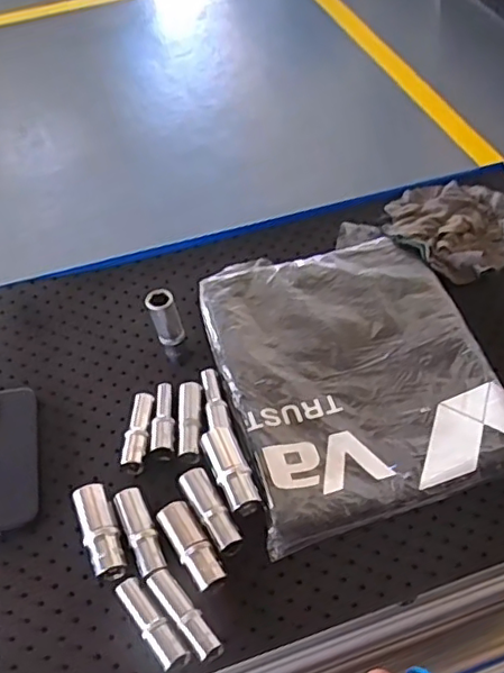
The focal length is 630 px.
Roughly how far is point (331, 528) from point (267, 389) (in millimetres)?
153

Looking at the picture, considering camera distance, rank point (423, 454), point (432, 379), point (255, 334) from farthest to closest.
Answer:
point (255, 334)
point (432, 379)
point (423, 454)

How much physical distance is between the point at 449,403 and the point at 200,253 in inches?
13.63

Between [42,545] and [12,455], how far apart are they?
9.3cm

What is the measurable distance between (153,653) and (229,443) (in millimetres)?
180

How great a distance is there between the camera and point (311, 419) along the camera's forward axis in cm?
55.9

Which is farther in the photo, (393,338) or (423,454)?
(393,338)

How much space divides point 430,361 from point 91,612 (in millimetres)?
364

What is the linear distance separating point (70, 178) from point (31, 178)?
0.191m

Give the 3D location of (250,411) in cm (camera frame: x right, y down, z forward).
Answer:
(0.0, 7.1, 57.3)

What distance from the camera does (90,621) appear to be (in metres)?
0.473

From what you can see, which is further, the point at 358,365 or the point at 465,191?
the point at 465,191

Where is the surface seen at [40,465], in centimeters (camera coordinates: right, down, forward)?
(-18.4, 11.9, 57.8)

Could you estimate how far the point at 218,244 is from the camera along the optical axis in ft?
2.527

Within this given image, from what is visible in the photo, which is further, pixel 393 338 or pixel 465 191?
pixel 465 191

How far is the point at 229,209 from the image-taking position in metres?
2.500

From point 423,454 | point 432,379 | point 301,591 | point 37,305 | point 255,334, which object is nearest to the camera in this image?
point 301,591

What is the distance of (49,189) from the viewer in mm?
2653

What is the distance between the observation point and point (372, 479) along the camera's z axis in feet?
1.671

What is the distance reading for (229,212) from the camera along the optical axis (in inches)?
98.44

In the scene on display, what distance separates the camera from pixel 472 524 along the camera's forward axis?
1.574 feet

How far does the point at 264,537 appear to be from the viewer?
1.627 feet

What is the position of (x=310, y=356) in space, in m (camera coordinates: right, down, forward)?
(0.058, 0.023, 0.612)
